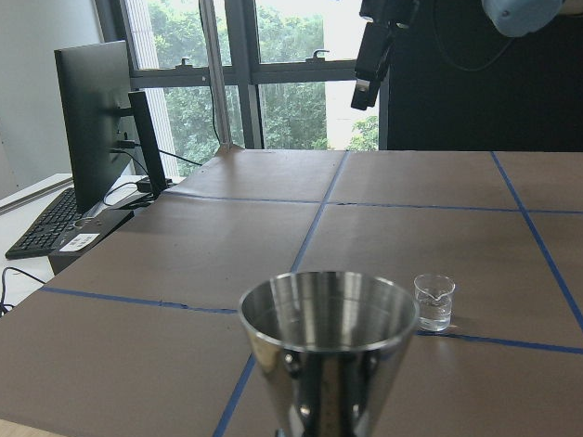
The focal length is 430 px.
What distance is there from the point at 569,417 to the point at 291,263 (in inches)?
17.00

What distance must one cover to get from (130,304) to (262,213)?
354mm

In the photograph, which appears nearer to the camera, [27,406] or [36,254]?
[27,406]

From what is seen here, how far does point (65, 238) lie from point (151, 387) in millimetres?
589

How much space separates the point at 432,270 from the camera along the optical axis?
2.249 ft

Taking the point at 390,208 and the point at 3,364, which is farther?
the point at 390,208

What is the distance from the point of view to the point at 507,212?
2.802 ft

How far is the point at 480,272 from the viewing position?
26.40 inches

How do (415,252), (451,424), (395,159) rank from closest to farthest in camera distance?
(451,424) < (415,252) < (395,159)

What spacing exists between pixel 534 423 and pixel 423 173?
0.744 m

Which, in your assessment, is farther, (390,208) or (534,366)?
(390,208)

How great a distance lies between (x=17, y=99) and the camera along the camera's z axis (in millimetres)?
2068

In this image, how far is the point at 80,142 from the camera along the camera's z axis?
85.3cm

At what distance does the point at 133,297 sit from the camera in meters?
0.669

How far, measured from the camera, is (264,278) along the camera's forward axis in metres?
0.691

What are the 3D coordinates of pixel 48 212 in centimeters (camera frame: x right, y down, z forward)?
(-68.7, -1.6, 122.0)

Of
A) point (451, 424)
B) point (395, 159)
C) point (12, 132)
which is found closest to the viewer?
point (451, 424)

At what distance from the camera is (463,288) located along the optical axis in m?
0.638

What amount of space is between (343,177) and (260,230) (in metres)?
0.331

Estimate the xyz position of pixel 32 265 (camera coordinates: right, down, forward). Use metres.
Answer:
(-0.589, 0.108, 0.978)

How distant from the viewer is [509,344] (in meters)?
0.524

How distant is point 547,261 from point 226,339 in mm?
514

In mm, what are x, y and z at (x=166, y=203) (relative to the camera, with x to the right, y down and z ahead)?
(-291, -35, 1009)
